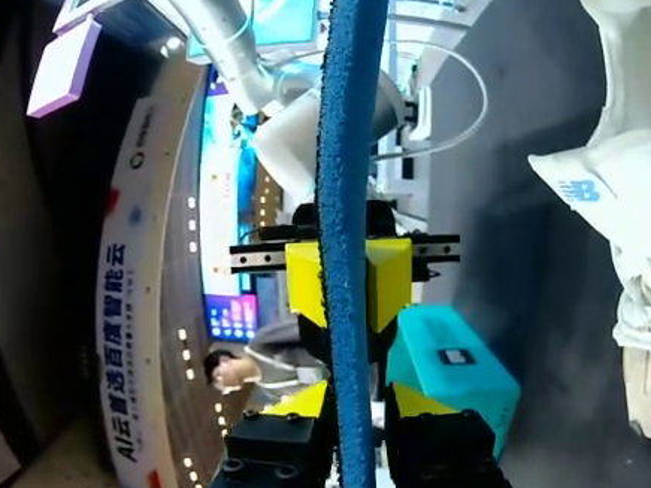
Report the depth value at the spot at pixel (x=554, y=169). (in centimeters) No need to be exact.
10 cm
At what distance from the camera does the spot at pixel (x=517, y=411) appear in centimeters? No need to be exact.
34 cm
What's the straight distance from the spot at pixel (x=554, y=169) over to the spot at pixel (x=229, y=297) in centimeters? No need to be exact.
744 cm
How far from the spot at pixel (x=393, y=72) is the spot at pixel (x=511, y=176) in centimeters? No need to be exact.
186 cm
